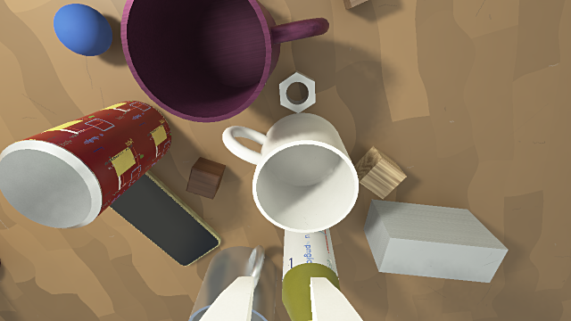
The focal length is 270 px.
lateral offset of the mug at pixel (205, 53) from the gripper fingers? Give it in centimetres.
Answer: Left: 7.1 cm.
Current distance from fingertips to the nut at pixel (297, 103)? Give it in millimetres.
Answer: Approx. 170 mm.
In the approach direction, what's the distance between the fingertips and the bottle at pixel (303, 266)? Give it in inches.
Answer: Approx. 3.4 in.
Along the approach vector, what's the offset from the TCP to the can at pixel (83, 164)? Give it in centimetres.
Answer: Approx. 6.2 cm.
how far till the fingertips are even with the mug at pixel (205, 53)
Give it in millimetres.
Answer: Approx. 175 mm.
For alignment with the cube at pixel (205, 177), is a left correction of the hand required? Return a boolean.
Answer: True
